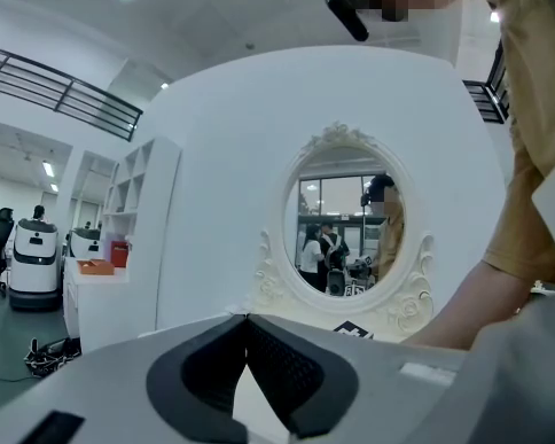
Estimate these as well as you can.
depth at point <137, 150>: 1229 millimeters
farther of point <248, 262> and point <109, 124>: point <109, 124>
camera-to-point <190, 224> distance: 1070 millimeters
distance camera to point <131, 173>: 1268 millimeters
